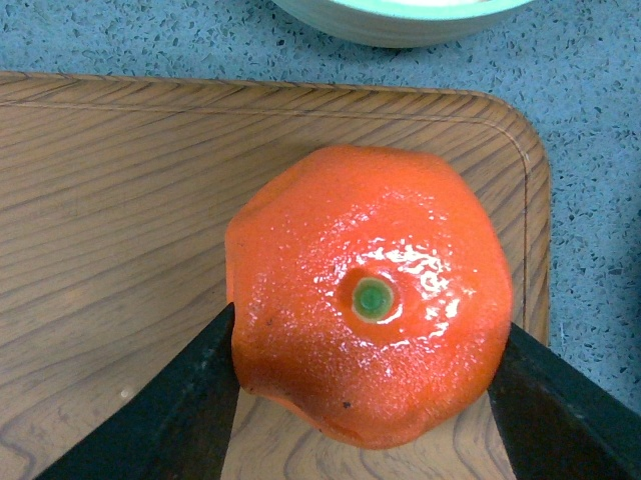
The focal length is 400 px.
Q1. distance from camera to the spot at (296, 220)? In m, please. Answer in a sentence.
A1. The camera sees the spot at (296, 220) at a depth of 0.082 m.

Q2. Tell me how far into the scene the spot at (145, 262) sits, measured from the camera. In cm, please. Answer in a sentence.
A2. From the lens, the spot at (145, 262) is about 13.3 cm away.

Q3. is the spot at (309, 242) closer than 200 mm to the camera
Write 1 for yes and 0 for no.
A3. 1

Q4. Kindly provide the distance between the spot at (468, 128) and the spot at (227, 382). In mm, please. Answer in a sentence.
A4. In the real scene, the spot at (468, 128) and the spot at (227, 382) are separated by 114 mm, point to point.

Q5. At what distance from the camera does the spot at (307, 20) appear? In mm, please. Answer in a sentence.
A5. The estimated depth of the spot at (307, 20) from the camera is 117 mm.

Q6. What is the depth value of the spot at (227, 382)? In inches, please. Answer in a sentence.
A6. The range from the camera to the spot at (227, 382) is 3.2 in.

